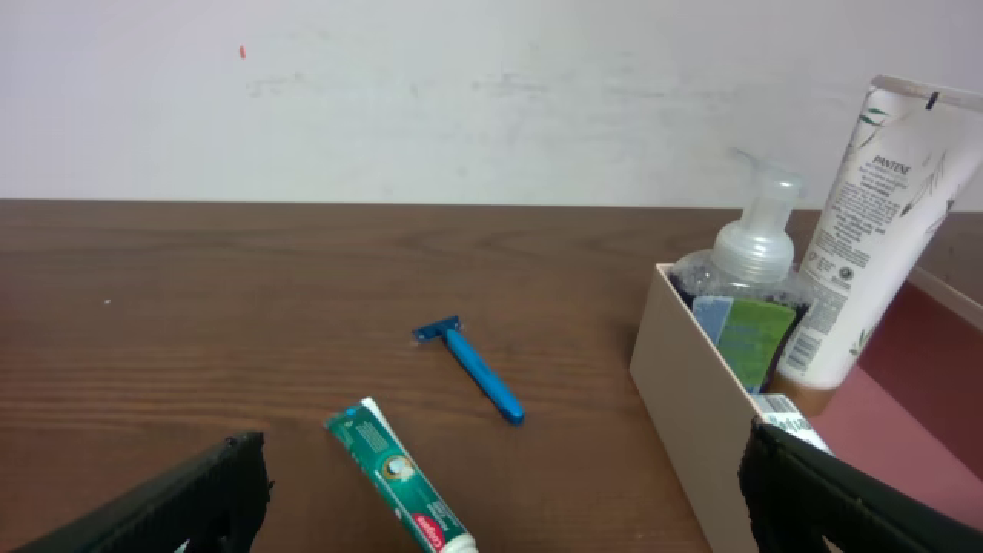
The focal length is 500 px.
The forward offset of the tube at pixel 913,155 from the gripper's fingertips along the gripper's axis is 186mm.
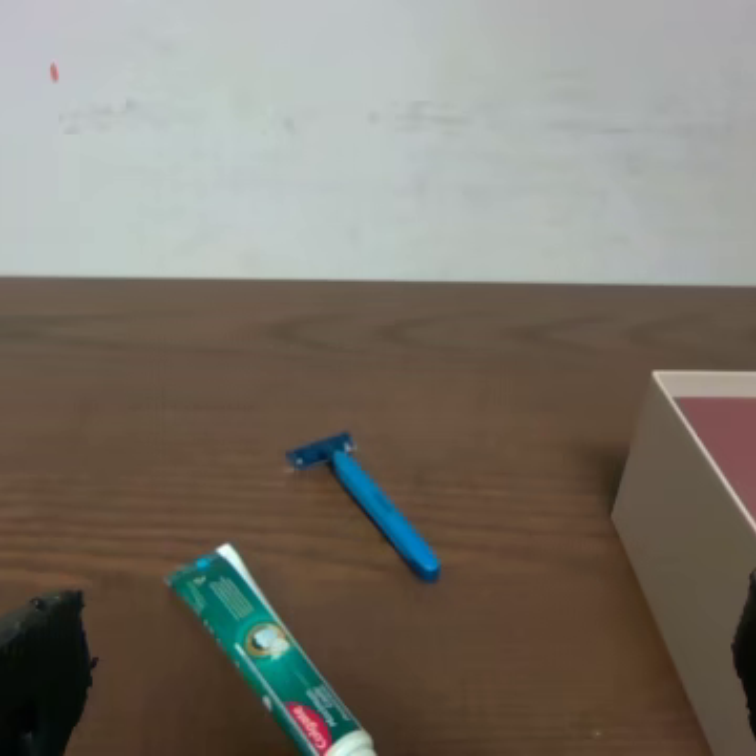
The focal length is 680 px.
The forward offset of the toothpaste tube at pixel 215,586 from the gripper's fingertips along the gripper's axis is 157mm.
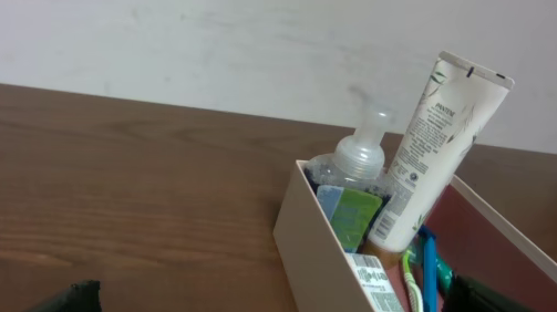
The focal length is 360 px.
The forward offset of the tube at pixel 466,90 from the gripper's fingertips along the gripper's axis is 213mm.
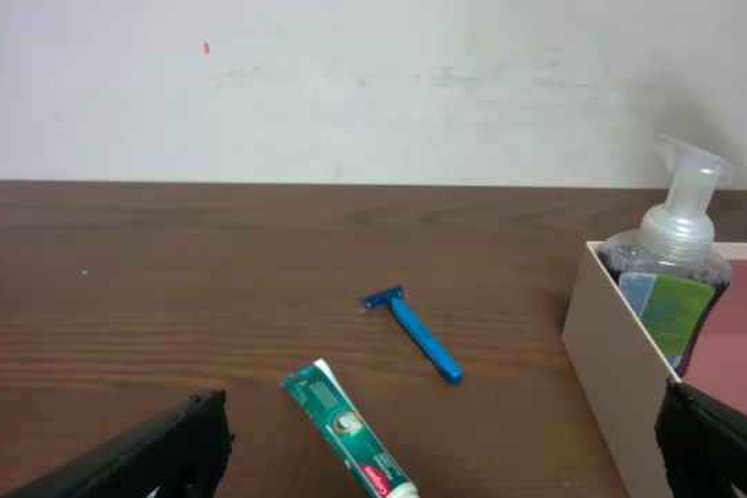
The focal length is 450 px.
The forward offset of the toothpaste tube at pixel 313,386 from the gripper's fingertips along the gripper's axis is 158mm.
